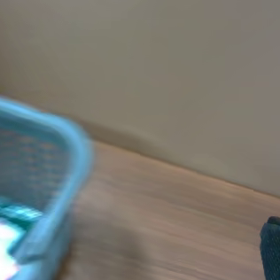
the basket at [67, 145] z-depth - 37 centimeters
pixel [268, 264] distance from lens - 9 centimeters
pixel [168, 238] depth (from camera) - 59 centimeters
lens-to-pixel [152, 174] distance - 69 centimeters
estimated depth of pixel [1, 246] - 48 centimeters
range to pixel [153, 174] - 68 centimeters
